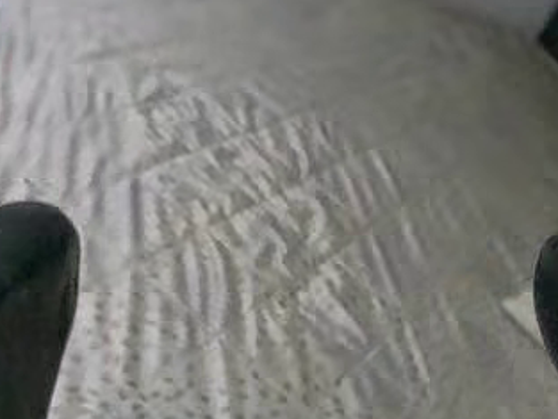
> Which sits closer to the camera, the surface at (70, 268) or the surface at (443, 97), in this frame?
the surface at (70, 268)
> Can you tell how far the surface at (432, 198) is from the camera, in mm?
912 mm
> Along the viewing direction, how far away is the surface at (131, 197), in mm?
671 mm
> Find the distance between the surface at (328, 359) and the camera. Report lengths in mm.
613 mm
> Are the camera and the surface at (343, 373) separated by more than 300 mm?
yes
